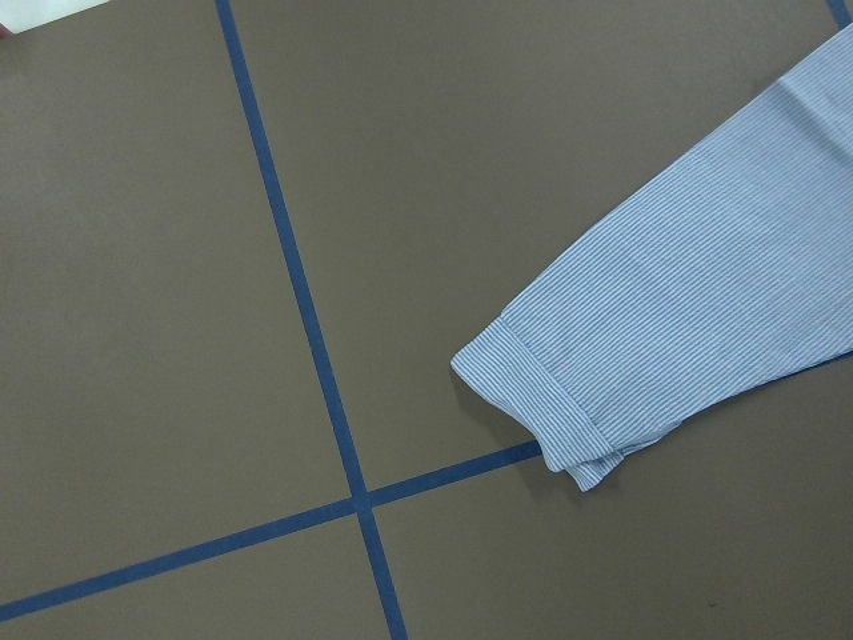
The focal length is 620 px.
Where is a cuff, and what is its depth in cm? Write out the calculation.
Pixel: (547, 400)
Opposite edges: (472, 340), (594, 468)
Apparent size = sqrt((594 - 472)^2 + (468 - 340)^2) = 177 px
Actual size: about 10.7 cm
Depth = focal length * actual size / apparent size = 620 * 10.7 / 177 = 37.5 cm
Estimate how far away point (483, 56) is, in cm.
42.7
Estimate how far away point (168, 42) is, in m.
0.447
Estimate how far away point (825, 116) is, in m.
0.402
